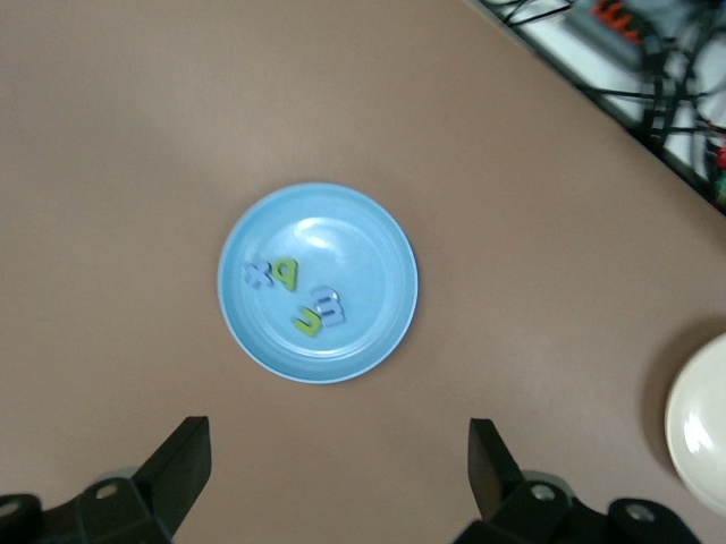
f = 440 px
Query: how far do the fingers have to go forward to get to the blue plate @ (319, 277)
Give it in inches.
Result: Around 11.8 in to go.
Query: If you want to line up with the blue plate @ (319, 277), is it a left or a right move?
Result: Easy: left.
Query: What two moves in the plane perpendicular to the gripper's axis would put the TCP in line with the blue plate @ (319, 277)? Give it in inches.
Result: Move 1.6 in to the left and 1.4 in up.
